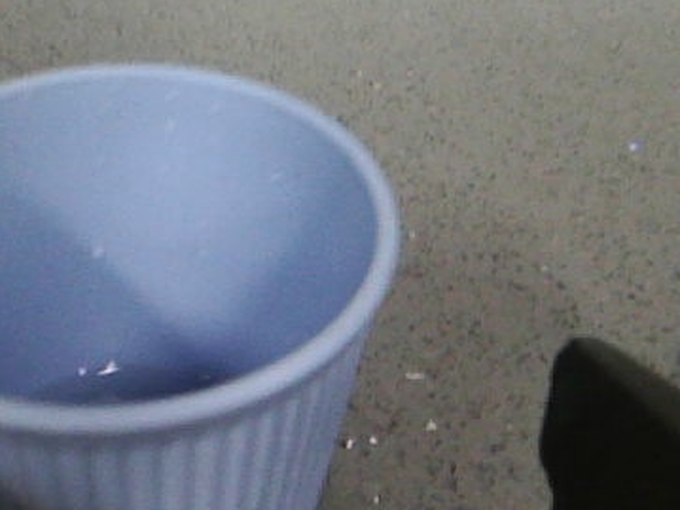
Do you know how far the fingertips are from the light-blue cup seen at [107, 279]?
Right now, the light-blue cup seen at [107, 279] is 3.1 in from the gripper tips.
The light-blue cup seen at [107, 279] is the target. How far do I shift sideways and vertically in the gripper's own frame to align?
Aligning the claw with the light-blue cup seen at [107, 279] in the tool frame takes 0.9 in to the left and 0.8 in down.
